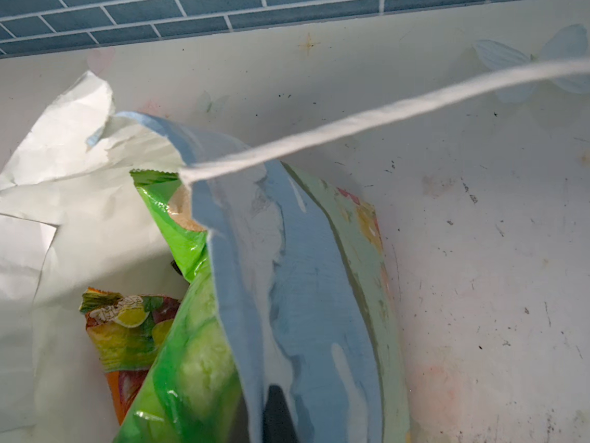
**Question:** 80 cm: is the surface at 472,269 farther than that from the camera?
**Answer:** no

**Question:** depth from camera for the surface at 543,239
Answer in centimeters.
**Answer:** around 35.2 cm

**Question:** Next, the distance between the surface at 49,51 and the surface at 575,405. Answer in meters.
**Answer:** around 0.829 m

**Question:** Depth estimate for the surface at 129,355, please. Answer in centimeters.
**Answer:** around 22.7 cm

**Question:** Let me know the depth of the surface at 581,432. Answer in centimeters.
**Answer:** around 30.8 cm

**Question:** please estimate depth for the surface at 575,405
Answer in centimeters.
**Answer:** around 31.3 cm

